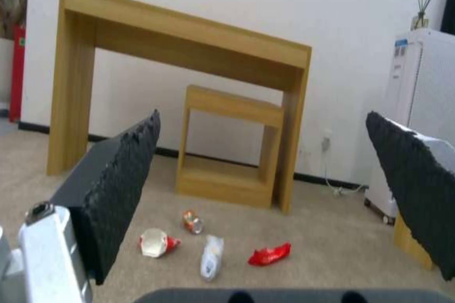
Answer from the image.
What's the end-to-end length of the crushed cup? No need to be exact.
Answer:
0.1 metres.
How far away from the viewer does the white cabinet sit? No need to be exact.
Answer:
1.6 metres.
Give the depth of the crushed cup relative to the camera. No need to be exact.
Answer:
1.0 metres.
